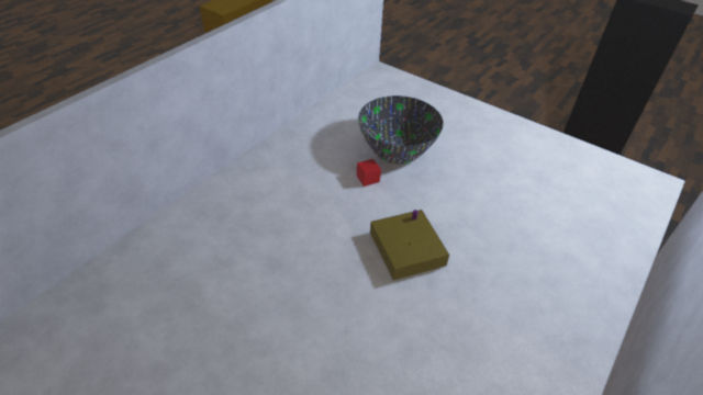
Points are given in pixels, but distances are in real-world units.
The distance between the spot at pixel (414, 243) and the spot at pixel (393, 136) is 429 millimetres.
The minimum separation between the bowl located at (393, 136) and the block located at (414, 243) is 169 millimetres.
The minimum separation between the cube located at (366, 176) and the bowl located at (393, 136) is 26 millimetres.
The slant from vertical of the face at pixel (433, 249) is 90°.
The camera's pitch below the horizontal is 45°.
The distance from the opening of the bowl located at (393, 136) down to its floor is 98 millimetres.
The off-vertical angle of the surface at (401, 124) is 31°.
